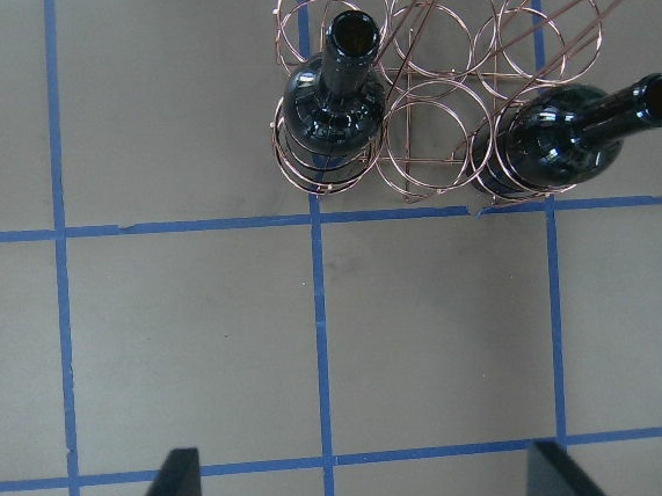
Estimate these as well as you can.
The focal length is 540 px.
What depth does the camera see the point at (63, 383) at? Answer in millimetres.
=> Estimated at 507 millimetres.
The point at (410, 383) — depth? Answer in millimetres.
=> The camera is 532 millimetres from the point at (410, 383).
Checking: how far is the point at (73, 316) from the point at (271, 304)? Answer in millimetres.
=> Around 189 millimetres.
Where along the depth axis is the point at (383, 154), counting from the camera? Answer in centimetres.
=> Approximately 53 centimetres.
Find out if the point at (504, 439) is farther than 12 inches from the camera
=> yes
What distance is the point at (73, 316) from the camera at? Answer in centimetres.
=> 51 centimetres or so.
